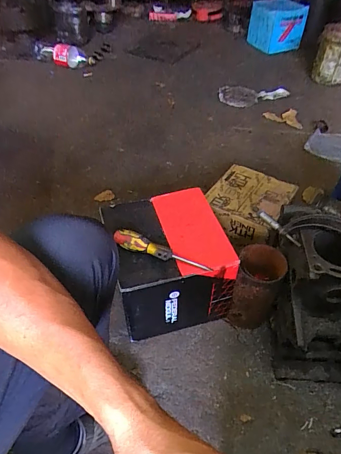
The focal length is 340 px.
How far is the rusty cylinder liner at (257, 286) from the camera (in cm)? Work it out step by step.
Endpoints: (267, 245), (249, 329)
Actual size ≈ 18.6 cm
Size in the image = √((267 - 249)² + (329 - 245)²) = 86 px
Distance from the camera = focal length × actual size / size in the image = 340 × 18.6 / 86 = 73.5 cm
